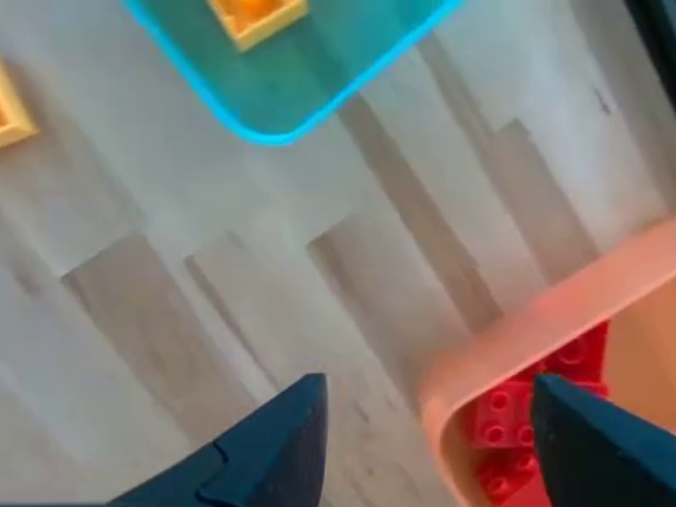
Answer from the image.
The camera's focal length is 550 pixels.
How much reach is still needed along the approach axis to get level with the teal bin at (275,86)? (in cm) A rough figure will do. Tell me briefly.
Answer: Around 15 centimetres forward.
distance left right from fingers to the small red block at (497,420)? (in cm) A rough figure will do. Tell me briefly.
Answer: Roughly 4 centimetres right for the small red block at (497,420).
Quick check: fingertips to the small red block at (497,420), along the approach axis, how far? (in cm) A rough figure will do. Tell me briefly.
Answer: 12 centimetres from the fingertips.
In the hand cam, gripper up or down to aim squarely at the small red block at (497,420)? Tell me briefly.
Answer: Nudge it down.
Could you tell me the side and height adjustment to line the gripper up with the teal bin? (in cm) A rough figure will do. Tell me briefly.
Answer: Shift 6 centimetres left and 6 centimetres up.
